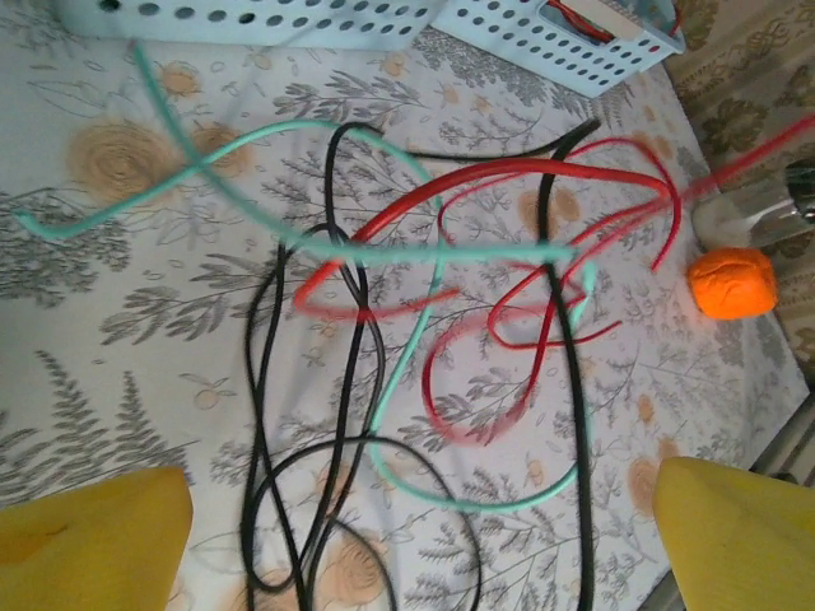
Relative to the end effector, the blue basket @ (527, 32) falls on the right.
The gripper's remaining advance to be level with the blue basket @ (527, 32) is 34.2 centimeters.
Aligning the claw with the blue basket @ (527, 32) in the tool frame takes 8.2 centimeters to the right and 9.5 centimeters up.
